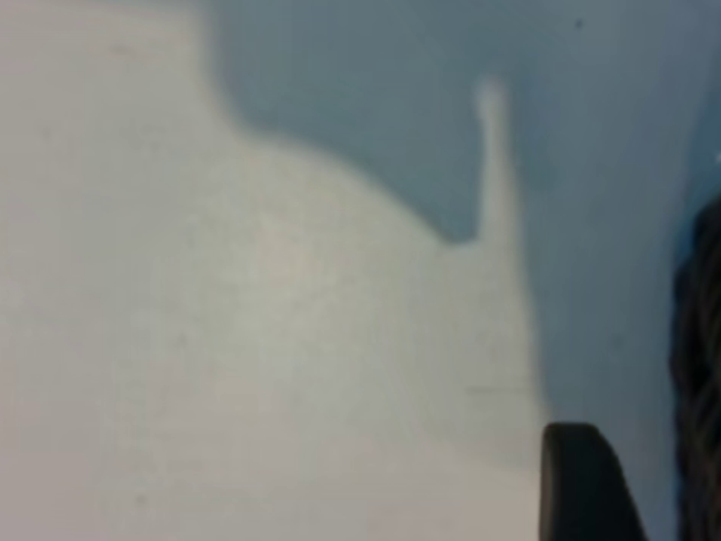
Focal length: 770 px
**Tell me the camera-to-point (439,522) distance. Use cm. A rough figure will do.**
17

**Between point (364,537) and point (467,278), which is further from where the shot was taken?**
point (364,537)

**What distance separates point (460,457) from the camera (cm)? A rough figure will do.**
16

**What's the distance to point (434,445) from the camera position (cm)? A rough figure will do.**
16

